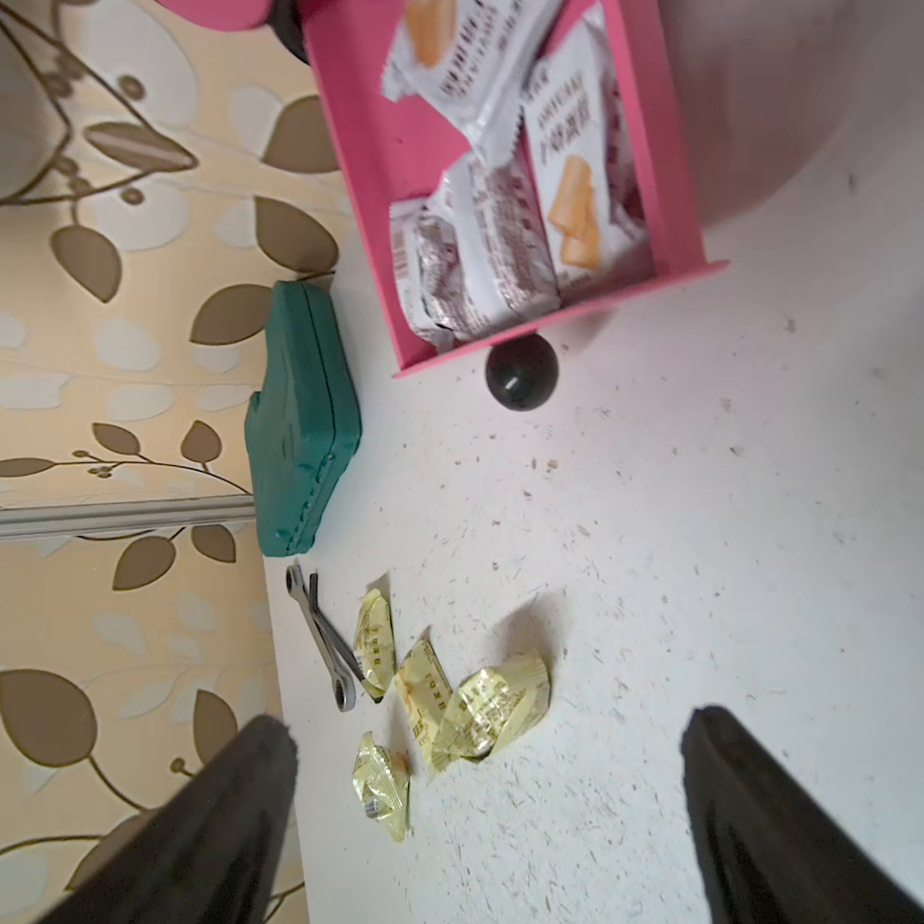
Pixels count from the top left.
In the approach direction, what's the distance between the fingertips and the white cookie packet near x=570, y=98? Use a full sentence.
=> Ignoring sideways offset, the white cookie packet near x=570, y=98 is ahead of the fingertips along the gripper's pointing direction by 11.7 cm.
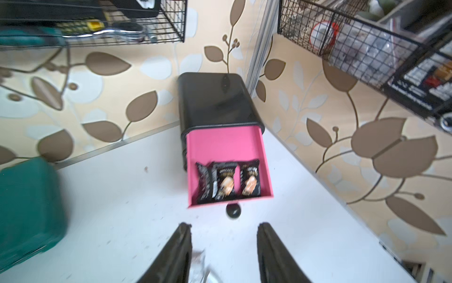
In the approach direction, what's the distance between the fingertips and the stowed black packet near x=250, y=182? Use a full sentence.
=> Ignoring sideways offset, the stowed black packet near x=250, y=182 is ahead of the fingertips along the gripper's pointing direction by 19.8 cm.
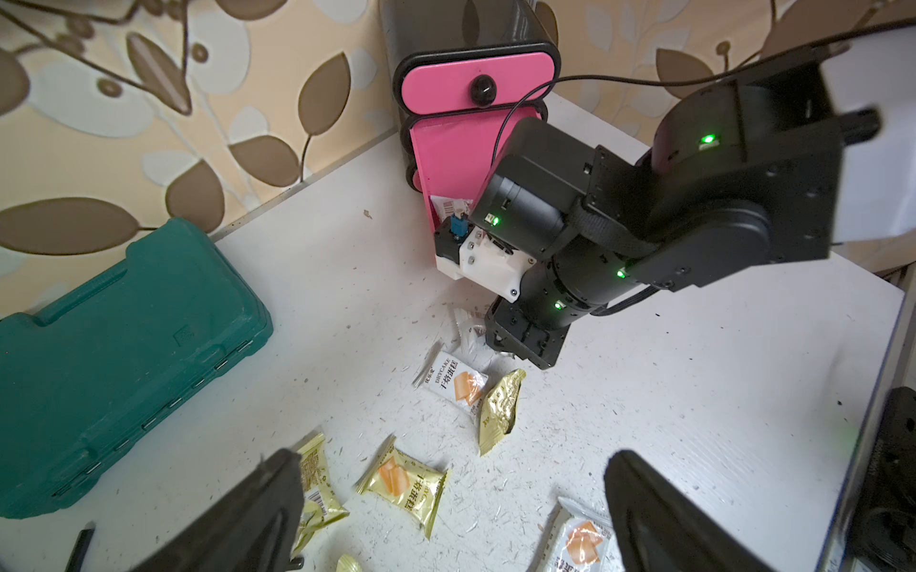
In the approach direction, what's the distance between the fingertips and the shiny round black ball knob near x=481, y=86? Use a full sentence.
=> Ignoring sideways offset, the shiny round black ball knob near x=481, y=86 is ahead of the fingertips along the gripper's pointing direction by 34.6 cm.
